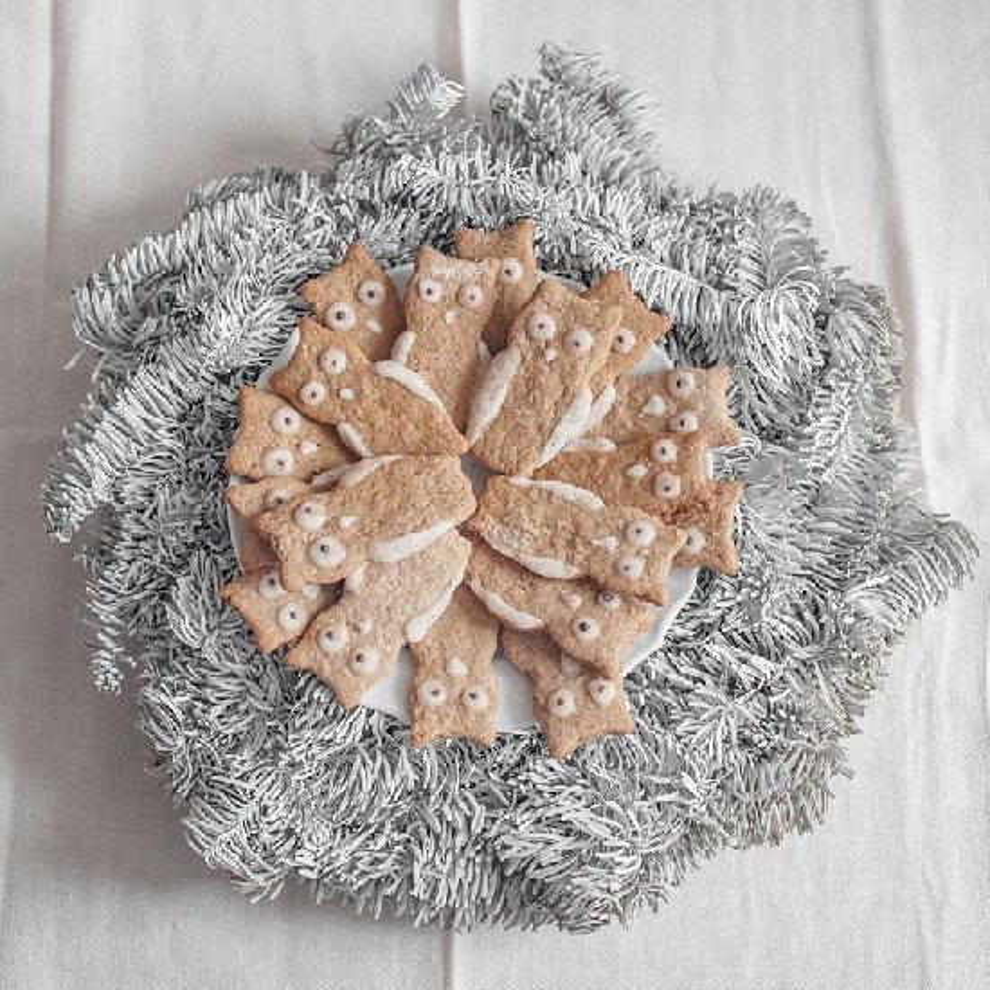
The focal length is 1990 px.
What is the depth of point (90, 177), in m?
0.991
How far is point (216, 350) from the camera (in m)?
0.848
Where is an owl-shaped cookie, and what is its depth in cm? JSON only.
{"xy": [449, 326], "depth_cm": 83.4}
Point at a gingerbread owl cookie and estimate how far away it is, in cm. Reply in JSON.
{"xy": [368, 517], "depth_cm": 80.8}
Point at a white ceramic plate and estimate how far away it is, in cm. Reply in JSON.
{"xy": [504, 672], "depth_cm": 82.6}
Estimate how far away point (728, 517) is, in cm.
81.9
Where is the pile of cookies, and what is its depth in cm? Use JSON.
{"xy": [420, 515], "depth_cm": 80.6}
